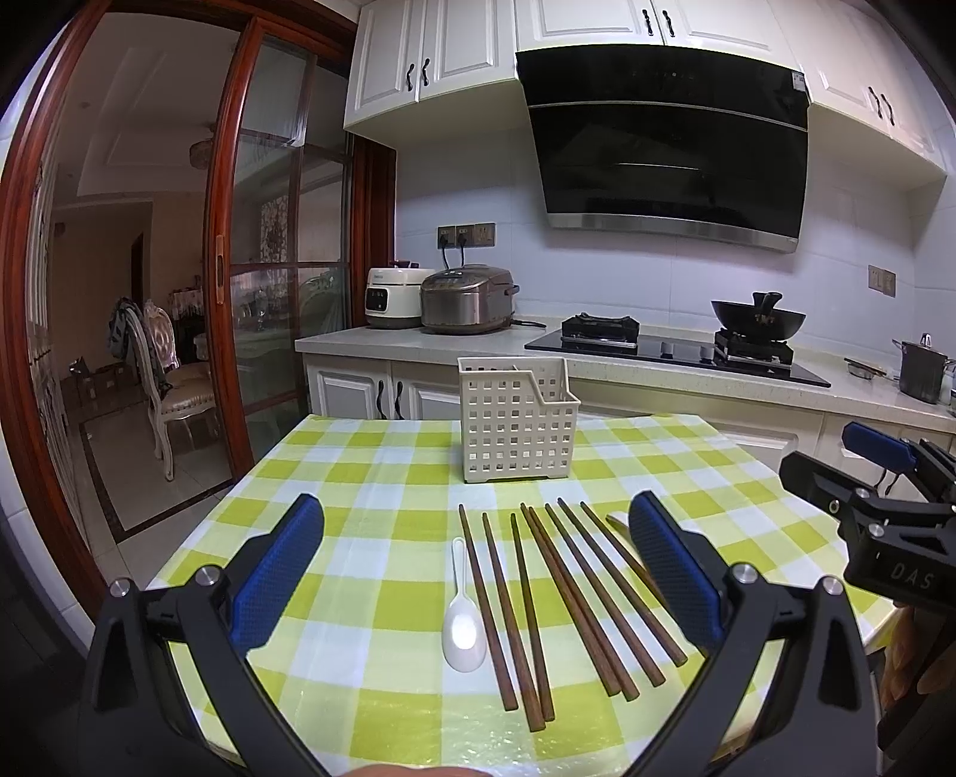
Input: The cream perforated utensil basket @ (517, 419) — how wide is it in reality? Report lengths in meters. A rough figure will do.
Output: 0.14 meters.
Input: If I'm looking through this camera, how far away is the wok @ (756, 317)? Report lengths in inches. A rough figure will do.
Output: 28 inches.
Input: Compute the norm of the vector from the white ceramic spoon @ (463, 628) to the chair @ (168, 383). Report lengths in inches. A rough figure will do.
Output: 97 inches.
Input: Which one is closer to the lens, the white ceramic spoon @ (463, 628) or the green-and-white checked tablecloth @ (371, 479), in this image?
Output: The white ceramic spoon.
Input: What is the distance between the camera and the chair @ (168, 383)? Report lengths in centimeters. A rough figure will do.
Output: 173 centimeters.
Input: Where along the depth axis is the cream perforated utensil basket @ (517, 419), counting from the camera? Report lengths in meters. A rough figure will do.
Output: 0.44 meters.
